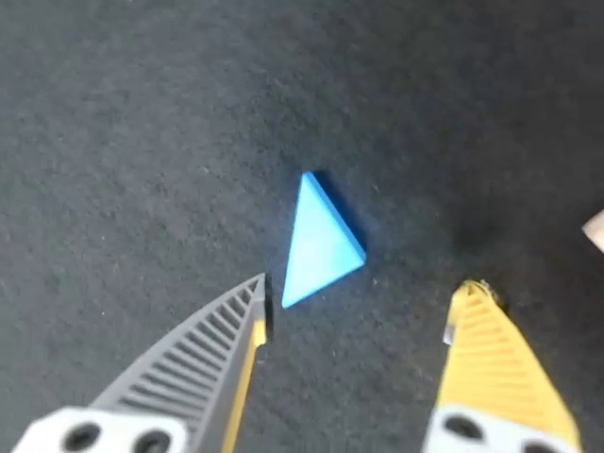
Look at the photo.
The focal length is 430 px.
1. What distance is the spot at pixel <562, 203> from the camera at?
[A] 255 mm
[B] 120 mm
[B]
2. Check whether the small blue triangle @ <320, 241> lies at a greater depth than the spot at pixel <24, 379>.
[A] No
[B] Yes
[A]
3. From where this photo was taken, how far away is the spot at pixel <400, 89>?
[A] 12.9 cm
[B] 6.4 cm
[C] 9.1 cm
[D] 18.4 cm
[A]
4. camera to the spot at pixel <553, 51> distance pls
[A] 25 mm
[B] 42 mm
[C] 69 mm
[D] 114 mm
[D]
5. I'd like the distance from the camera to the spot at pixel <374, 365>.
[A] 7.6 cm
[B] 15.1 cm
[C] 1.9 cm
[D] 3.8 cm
[B]
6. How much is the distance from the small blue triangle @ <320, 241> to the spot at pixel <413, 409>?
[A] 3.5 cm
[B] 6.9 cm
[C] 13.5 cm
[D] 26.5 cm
[B]
